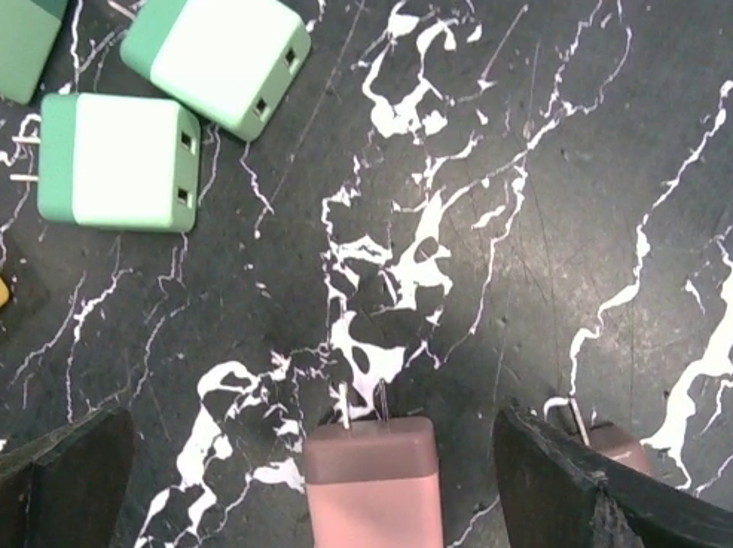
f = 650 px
Prompt: Tell me whether the jaws would still fall short of the pink plug once pushed 20 millimeters along their axis. Yes or no?
Response: No

Prompt: To get my fingers lined up with the pink plug, which way and how far do I move sideways? No need to be exact.
Response: Right 18 millimeters

